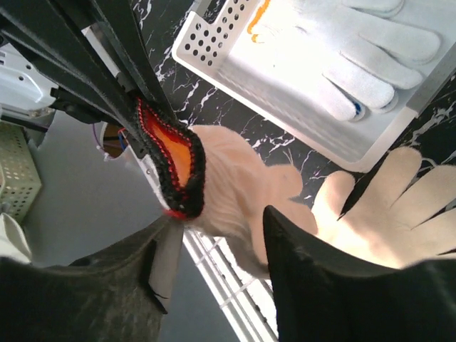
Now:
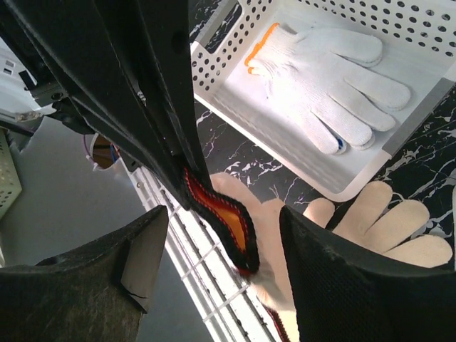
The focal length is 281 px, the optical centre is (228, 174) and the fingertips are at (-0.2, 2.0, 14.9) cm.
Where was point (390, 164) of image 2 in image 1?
[418, 126]
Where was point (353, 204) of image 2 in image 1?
[375, 175]
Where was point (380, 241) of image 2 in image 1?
[409, 216]
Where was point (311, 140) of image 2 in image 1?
[324, 107]
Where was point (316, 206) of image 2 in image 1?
[334, 181]
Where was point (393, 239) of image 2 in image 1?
[424, 212]
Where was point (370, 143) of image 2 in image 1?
[393, 104]
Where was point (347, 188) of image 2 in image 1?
[366, 156]
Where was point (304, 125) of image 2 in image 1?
[316, 91]
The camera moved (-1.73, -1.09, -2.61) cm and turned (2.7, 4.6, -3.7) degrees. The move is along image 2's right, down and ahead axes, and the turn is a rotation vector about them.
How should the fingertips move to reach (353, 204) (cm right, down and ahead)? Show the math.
In image 1: (375, 175)
Lens distortion: small
With the camera's turn undone = (375, 175) rotated by (-2.7, -4.6, 3.7) degrees = (347, 196)
Shift in y = 196 − 204 = -8 px, too small to triangulate
Estimated depth ≈ 32.6 cm
Right of the camera = (x − centre x) × depth ÷ focal length = (353 − 228) × 32.6 ÷ 281 = 14.5 cm
Down from the camera = (y − centre y) × depth ÷ focal length = (204 − 174) × 32.6 ÷ 281 = 3.5 cm
Offset = (right, down, depth) − fingertips = (14.5, 3.5, 32.6) − (-0.2, 2.0, 14.9) = (14.7, 1.5, 17.7) cm
Is that point where the fingertips would close? no
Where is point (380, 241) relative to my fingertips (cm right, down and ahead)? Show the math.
In image 1: (409, 216)
Lens distortion: small
With the camera's turn undone = (409, 216) rotated by (-2.7, -4.6, 3.7) degrees = (377, 238)
Shift in x = 377 − 380 = -3 px, too small to triangulate
Estimated depth ≈ 30.4 cm
Right of the camera ≈ 16.7 cm
Down from the camera ≈ 7.4 cm
Offset = (right, down, depth) − fingertips = (16.7, 7.4, 30.4) − (-0.2, 2.0, 14.9) = (16.9, 5.4, 15.5) cm
Is that point where the fingertips would close? no
